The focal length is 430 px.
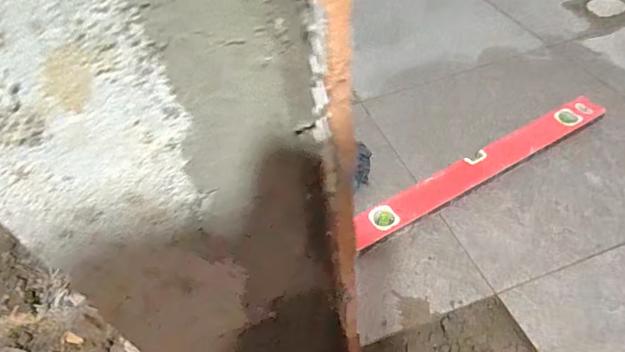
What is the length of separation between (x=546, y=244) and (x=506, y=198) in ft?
0.33

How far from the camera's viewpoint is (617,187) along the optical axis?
765mm

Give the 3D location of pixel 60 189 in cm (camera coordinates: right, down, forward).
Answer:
(-8.3, 0.5, 14.2)

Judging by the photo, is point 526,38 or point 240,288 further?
point 526,38

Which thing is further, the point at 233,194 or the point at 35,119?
the point at 233,194

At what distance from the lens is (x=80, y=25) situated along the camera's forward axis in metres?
0.11

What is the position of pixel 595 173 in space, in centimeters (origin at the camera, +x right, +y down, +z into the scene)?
(51.8, -0.5, 79.0)

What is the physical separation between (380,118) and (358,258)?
368 millimetres

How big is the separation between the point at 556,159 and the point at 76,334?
86.2cm

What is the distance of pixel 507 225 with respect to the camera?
724mm

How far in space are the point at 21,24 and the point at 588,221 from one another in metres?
0.82

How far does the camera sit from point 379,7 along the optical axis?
50.60 inches

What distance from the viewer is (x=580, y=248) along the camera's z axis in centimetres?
68.4

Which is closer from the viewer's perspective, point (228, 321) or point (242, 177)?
point (242, 177)

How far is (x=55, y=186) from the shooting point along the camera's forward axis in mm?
141

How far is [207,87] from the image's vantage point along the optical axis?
132 mm

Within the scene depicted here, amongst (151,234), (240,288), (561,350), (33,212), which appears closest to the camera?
(33,212)

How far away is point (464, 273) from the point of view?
2.204 ft

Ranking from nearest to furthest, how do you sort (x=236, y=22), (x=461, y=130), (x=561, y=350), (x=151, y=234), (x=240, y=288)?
(x=236, y=22) → (x=151, y=234) → (x=240, y=288) → (x=561, y=350) → (x=461, y=130)

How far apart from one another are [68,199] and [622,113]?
1043mm

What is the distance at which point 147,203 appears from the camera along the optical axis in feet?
0.52

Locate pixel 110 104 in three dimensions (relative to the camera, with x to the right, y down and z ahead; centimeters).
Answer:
(-6.0, -2.1, 12.8)

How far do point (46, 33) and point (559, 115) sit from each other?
0.95 m
